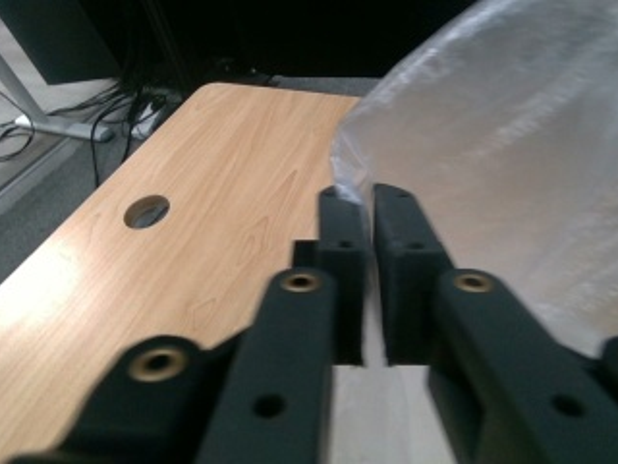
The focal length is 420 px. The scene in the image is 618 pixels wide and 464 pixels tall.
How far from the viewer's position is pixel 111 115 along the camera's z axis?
1807mm

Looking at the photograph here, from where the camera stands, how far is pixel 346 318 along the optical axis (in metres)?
0.087

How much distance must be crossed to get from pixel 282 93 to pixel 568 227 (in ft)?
1.540

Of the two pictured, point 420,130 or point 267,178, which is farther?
point 267,178

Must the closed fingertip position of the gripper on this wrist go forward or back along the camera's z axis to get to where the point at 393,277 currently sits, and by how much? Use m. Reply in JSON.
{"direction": "back", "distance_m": 0.023}

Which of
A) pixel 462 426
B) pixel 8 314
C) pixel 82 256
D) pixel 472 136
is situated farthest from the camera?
pixel 82 256

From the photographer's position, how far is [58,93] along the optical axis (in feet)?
6.413

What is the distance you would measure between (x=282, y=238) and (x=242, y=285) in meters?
0.059

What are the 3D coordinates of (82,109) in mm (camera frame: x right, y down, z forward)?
(-963, -523, 1848)

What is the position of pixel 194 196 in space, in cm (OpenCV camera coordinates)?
(-12.3, -3.8, 46.1)

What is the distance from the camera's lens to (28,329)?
38.1cm

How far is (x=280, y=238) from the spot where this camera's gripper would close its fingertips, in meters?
0.296

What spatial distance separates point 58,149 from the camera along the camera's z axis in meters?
1.695

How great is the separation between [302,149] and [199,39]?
121.8 centimetres

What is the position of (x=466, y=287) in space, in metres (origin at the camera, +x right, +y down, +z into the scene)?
(0.028, 0.010, 0.073)

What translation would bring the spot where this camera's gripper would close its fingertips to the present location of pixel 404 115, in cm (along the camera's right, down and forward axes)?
(2.4, -4.0, 5.1)

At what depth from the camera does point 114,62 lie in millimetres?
1653

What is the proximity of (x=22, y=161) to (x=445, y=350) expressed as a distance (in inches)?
77.56

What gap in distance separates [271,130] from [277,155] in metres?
0.051

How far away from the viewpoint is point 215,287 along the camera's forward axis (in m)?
0.376

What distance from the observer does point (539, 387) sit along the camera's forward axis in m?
0.049

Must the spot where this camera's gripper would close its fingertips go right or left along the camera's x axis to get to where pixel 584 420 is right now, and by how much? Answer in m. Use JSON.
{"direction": "right", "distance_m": 0.018}

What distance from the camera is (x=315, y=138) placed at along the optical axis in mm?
493

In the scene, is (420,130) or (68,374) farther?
(68,374)

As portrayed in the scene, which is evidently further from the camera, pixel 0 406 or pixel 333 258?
pixel 0 406

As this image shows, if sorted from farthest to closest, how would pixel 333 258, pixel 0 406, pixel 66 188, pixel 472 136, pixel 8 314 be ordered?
pixel 66 188 > pixel 8 314 > pixel 0 406 > pixel 472 136 > pixel 333 258

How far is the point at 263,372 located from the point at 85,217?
1.554 ft
